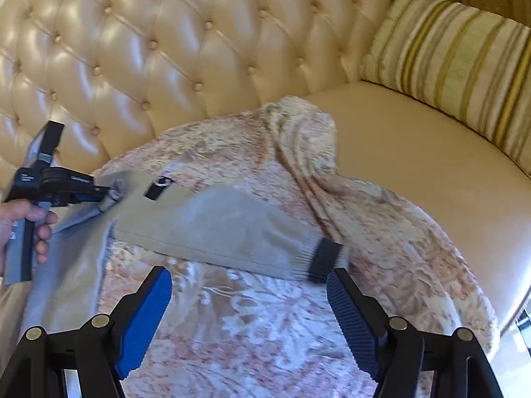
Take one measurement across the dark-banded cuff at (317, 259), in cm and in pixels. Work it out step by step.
True size ≈ 5.5 cm
Edges: (295, 255), (348, 265)
Size in the image = sqrt((348 - 295)^2 + (265 - 255)^2) = 54 px
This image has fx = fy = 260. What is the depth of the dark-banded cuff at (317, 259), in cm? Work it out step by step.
Depth = focal length * true size / size in the image = 260 * 5.5 / 54 = 26.5 cm
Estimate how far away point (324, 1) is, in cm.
49.0
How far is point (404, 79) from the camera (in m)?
0.440
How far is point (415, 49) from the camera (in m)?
0.391
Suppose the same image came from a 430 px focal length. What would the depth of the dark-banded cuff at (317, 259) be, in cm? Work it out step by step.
Depth = focal length * true size / size in the image = 430 * 5.5 / 54 = 43.8 cm
